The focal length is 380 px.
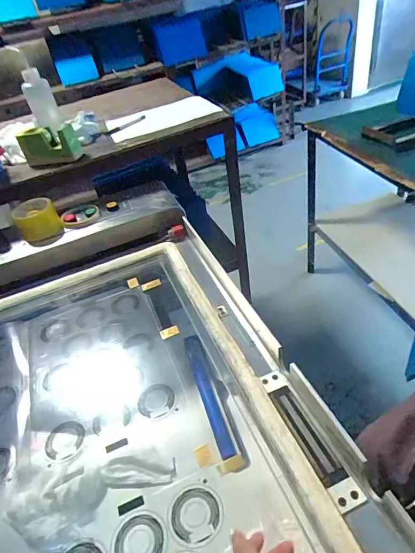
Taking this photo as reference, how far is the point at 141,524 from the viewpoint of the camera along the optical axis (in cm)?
41.7

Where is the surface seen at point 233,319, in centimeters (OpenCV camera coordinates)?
(4.4, 7.3, 64.3)

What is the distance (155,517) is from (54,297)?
47.4 centimetres

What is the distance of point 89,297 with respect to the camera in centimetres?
74.9

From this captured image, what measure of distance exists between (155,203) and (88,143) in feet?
0.838

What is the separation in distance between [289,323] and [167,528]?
1.509m

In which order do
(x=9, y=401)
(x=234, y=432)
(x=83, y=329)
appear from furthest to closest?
1. (x=234, y=432)
2. (x=83, y=329)
3. (x=9, y=401)

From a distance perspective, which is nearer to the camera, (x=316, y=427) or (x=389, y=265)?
(x=316, y=427)

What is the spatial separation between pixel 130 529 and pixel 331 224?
1721 millimetres

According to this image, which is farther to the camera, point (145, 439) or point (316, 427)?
point (145, 439)

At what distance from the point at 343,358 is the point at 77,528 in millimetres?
1372

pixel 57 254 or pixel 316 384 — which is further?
pixel 316 384

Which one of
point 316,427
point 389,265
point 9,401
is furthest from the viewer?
point 389,265

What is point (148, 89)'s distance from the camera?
129.1cm

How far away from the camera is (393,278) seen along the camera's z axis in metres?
1.902

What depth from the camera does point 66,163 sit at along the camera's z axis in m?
0.874

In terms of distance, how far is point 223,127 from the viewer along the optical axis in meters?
0.999

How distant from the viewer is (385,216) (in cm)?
188.2

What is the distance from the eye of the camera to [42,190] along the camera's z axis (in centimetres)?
88.8

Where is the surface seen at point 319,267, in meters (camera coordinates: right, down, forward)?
(0.633, -0.050, 2.128)

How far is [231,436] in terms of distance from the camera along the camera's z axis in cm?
73.2

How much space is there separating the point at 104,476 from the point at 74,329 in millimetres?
286

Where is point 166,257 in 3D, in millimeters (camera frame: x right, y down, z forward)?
(-86, -40, 791)
